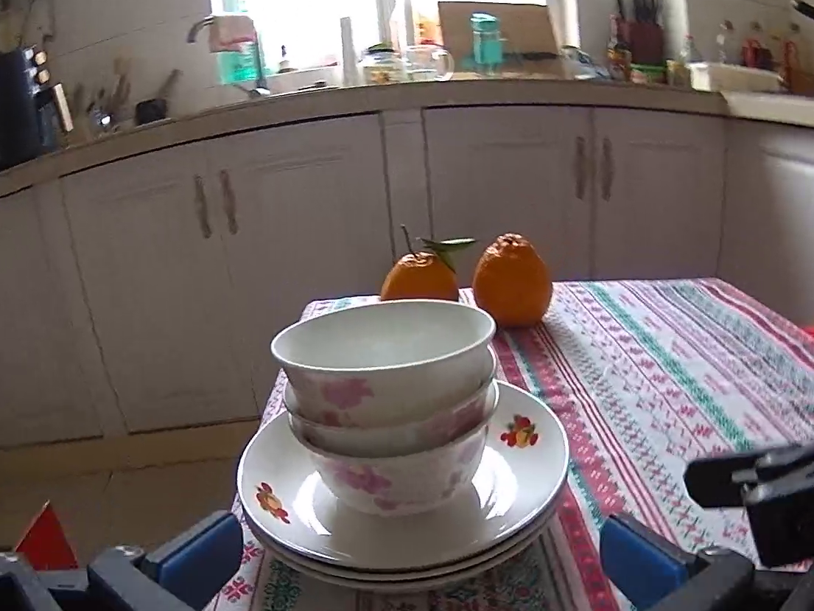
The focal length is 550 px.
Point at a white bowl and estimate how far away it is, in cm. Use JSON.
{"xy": [376, 342], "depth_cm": 30.1}
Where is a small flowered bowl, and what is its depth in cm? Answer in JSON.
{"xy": [405, 485], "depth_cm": 25.0}
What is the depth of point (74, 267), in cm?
107.6
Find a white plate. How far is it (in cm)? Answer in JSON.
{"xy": [290, 508], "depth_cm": 29.0}
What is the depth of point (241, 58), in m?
1.297
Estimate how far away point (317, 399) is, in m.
0.235
